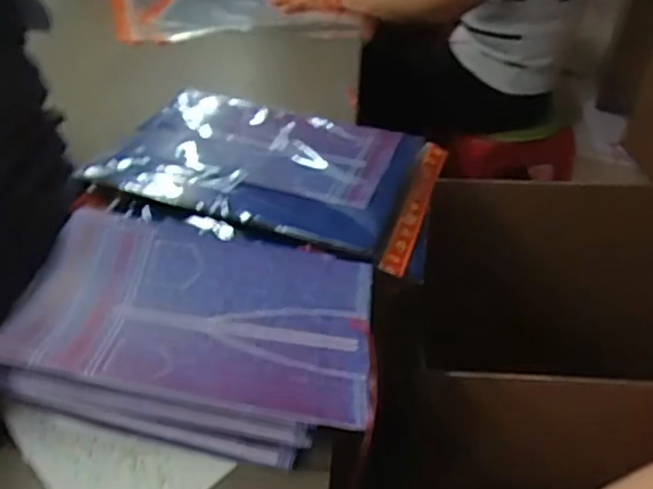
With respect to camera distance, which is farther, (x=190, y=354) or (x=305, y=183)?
(x=305, y=183)

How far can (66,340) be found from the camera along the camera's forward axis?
0.56 metres

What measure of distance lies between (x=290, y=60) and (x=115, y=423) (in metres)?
1.08

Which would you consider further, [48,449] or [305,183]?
[305,183]

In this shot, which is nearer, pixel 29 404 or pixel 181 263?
pixel 29 404

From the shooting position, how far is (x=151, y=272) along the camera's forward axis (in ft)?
2.14

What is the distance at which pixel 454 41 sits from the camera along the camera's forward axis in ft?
5.37

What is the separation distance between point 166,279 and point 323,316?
0.541ft

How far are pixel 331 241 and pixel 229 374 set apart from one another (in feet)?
0.76

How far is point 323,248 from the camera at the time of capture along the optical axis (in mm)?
719

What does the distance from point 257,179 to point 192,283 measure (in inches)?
8.93

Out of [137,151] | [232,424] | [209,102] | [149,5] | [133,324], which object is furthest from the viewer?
[149,5]

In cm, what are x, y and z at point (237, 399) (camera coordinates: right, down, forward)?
(-7.6, 13.2, 54.0)

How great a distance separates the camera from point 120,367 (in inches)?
21.45

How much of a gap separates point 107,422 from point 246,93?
112.4 cm

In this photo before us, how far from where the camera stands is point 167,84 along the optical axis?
1533 mm

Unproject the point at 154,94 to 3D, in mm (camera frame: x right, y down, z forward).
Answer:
(-422, -366, 1561)

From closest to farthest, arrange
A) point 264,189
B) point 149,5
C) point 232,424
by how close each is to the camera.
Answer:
point 232,424, point 264,189, point 149,5

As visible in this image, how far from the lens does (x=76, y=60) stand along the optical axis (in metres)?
1.47

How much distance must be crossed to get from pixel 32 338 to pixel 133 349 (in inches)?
3.39

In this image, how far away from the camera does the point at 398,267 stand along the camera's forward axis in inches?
29.23

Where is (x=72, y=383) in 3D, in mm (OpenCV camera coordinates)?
(-214, 117, 537)

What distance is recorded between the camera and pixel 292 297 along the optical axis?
667 mm
